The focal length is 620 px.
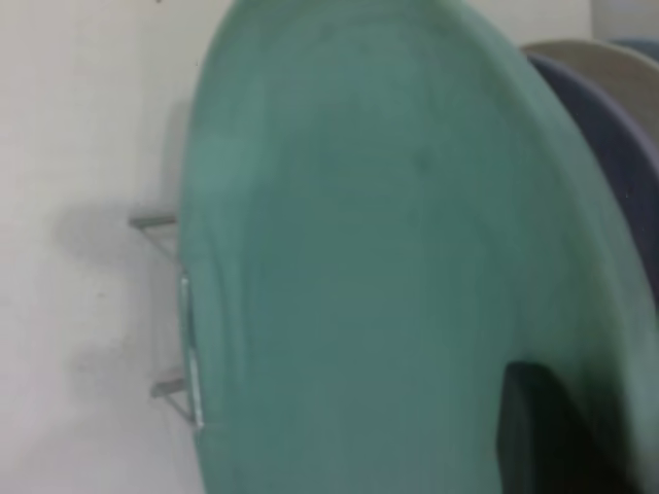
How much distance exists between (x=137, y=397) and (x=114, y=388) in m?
0.012

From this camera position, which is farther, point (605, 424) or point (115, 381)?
point (115, 381)

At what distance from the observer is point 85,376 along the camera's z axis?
303 millimetres

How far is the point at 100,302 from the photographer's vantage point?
0.303 metres

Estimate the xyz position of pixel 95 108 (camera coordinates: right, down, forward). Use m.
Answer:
(-0.107, -0.068, 0.296)

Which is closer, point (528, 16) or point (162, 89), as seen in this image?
point (162, 89)

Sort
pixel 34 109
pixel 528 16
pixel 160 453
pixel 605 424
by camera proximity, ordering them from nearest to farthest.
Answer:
pixel 605 424 → pixel 34 109 → pixel 160 453 → pixel 528 16

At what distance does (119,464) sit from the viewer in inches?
12.30

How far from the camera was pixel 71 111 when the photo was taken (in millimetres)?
292

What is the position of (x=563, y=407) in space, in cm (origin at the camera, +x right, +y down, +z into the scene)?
(4.0, 2.6, 10.4)

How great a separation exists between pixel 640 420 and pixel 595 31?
0.369m

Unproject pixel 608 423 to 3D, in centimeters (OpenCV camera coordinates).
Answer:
(4.6, 2.8, 10.3)

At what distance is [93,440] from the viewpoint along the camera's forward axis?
0.307 meters

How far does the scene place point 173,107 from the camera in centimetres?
30.9

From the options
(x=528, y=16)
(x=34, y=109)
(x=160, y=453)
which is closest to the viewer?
(x=34, y=109)

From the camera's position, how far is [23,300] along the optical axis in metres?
0.291

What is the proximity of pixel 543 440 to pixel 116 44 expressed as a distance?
272 millimetres

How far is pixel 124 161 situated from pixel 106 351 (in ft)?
0.304

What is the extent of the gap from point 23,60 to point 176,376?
0.165 meters

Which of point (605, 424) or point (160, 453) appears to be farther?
point (160, 453)

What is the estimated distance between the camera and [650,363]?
0.100 meters

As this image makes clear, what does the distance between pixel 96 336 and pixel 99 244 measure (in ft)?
0.145

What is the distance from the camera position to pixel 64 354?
29.9 cm
